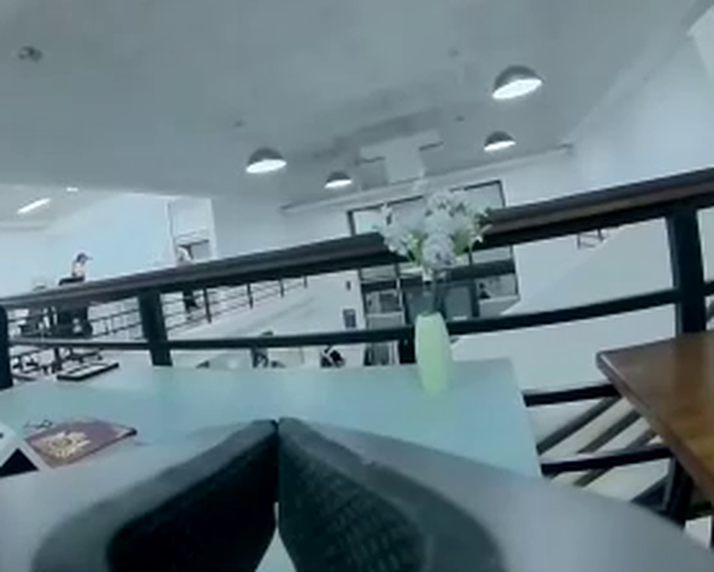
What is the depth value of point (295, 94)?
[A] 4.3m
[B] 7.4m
[A]

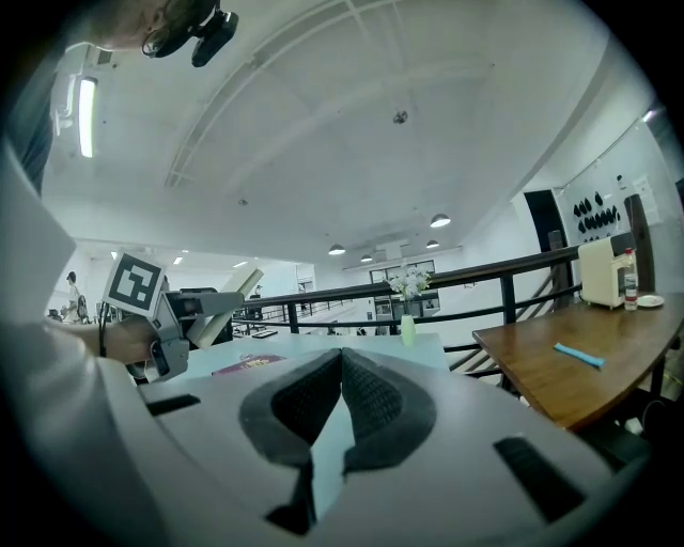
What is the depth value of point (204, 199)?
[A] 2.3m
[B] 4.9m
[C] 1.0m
[A]

